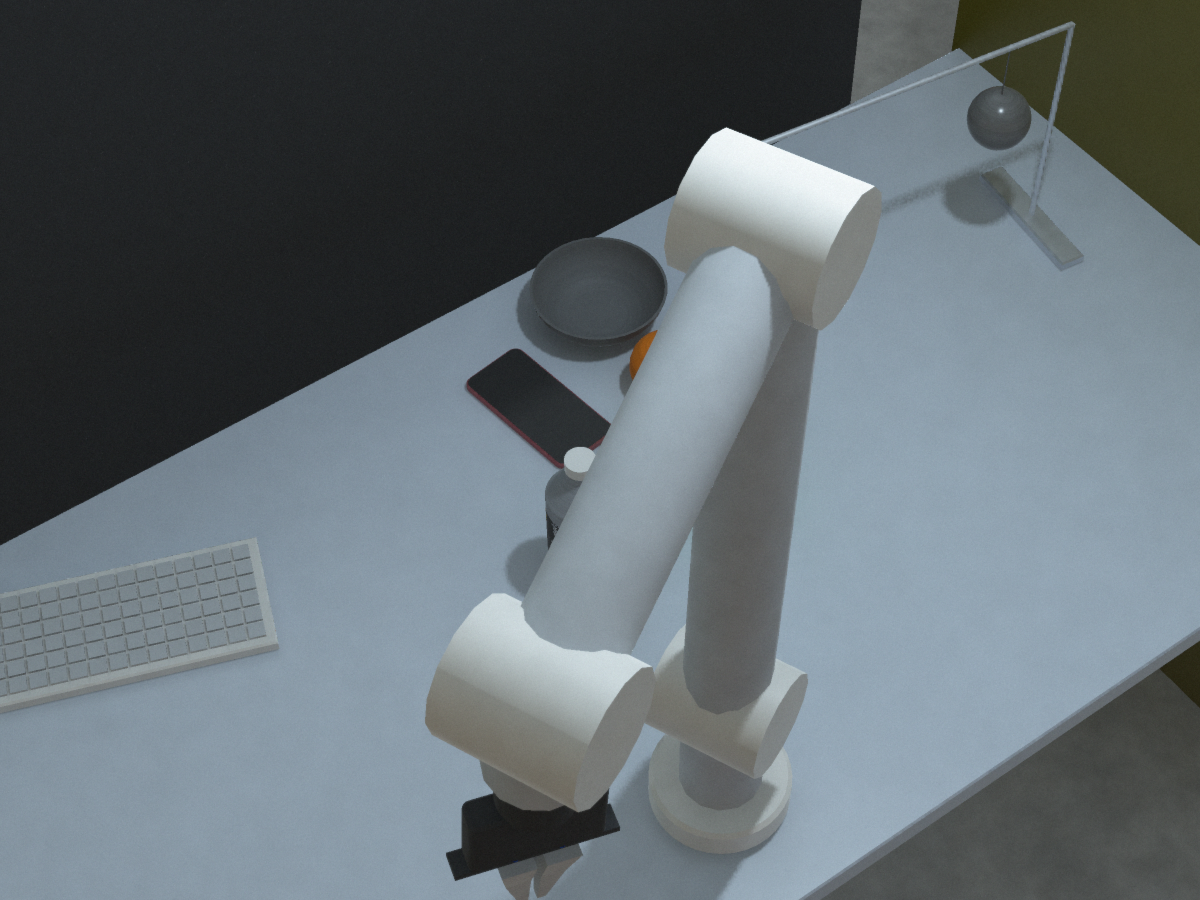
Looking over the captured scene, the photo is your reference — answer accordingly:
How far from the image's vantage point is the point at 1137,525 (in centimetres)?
208.6

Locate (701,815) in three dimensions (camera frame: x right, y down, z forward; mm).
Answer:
(91, 326, 1855)

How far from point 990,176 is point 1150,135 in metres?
0.182

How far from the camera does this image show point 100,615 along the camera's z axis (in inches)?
79.50

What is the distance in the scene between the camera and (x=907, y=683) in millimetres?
1977

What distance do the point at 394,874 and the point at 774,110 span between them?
1.272 meters

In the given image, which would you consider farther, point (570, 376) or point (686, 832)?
point (570, 376)

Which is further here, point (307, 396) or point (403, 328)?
point (403, 328)

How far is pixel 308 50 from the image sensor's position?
7.121 ft

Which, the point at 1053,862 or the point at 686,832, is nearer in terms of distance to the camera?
the point at 686,832

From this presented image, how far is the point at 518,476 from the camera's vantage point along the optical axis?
2134mm

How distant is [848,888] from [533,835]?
1306mm

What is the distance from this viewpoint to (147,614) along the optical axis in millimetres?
2016

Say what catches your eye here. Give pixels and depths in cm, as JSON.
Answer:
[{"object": "bowl", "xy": [598, 291], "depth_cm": 228.3}, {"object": "keyboard", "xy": [133, 624], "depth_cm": 200.9}]

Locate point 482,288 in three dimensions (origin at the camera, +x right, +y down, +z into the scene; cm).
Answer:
(-14.8, -20.3, 261.8)

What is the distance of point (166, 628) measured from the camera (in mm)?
2006

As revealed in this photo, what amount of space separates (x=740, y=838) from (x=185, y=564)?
0.617 metres

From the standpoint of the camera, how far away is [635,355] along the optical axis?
2.158 metres
